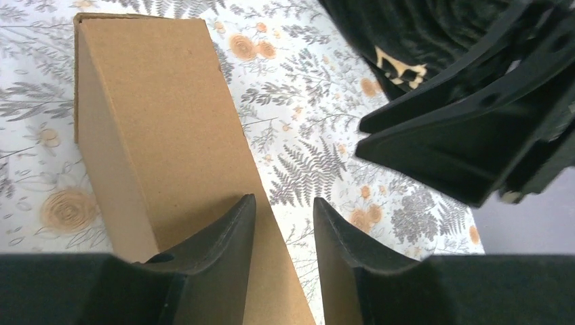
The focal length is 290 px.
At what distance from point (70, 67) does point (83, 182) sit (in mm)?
116

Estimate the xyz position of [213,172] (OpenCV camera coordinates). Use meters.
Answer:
(-0.039, 0.004, 0.149)

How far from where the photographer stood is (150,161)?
134mm

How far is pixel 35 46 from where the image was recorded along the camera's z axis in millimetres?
270

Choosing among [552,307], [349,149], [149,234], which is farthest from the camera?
[349,149]

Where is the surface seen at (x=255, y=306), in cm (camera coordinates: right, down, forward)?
(-1.7, 7.1, 14.7)

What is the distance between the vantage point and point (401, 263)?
0.069m

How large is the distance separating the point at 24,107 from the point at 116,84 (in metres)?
0.197

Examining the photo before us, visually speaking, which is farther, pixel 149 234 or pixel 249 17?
pixel 249 17

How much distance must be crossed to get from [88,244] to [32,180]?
71 mm

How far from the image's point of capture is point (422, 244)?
0.530 metres

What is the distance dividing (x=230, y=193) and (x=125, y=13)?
0.299 metres

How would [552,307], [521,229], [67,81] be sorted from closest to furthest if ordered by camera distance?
[552,307], [67,81], [521,229]

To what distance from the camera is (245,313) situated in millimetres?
143

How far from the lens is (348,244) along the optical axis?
8.5 cm

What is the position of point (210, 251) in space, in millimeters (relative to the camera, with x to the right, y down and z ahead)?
(-21, 23, 79)

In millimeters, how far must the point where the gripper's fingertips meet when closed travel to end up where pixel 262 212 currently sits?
17

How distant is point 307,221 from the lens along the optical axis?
1.302ft

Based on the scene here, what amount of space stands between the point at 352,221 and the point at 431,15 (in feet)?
1.218

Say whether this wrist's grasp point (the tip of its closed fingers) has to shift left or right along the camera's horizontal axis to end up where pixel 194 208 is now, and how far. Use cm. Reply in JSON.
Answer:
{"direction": "left", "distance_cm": 4.3}

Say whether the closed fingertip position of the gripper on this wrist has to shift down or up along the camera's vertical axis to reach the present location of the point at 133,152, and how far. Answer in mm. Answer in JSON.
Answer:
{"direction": "up", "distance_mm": 25}

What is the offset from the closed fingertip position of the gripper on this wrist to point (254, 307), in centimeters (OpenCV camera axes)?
(-1.5, 5.3, -0.3)

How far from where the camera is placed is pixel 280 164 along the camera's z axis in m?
0.395

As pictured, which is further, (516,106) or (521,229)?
(521,229)

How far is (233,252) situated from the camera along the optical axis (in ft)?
0.299

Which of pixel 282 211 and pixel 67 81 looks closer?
pixel 67 81

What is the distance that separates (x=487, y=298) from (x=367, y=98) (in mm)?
551
